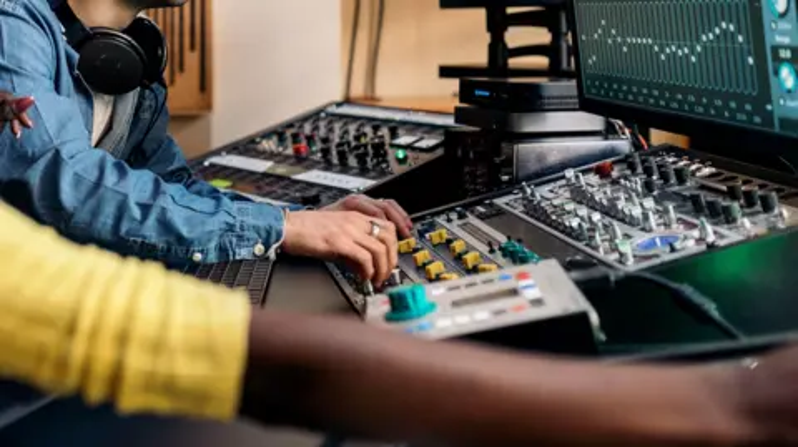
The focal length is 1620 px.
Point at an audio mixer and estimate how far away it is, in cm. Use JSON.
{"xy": [326, 153], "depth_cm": 296.0}
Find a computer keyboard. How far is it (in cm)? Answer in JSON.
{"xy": [238, 276], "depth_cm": 226.7}
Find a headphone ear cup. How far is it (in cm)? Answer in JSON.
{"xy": [112, 62], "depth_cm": 245.6}
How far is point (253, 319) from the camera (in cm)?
143.6
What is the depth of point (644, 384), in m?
1.41
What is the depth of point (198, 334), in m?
1.40
